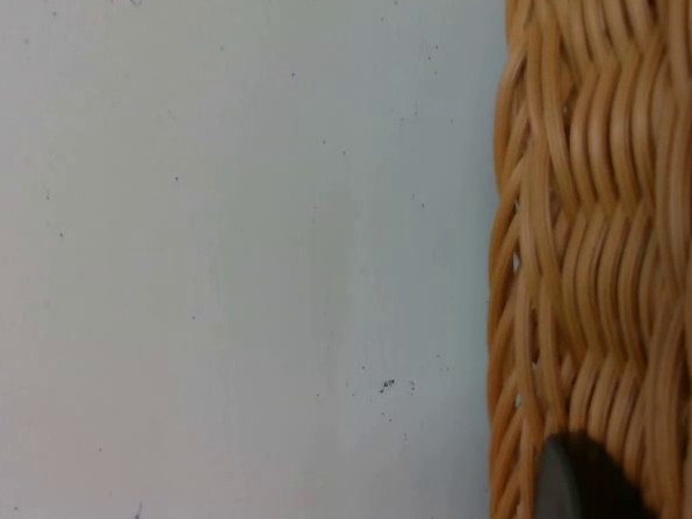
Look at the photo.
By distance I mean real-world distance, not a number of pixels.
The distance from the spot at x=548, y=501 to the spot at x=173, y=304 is 5 inches.
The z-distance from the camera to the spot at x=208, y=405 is 9 inches.
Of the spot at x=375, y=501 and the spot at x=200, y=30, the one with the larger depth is the spot at x=375, y=501.
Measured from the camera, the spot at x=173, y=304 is 9 inches away.
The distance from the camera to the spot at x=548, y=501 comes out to 5 inches.
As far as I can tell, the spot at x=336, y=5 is 10 inches from the camera.
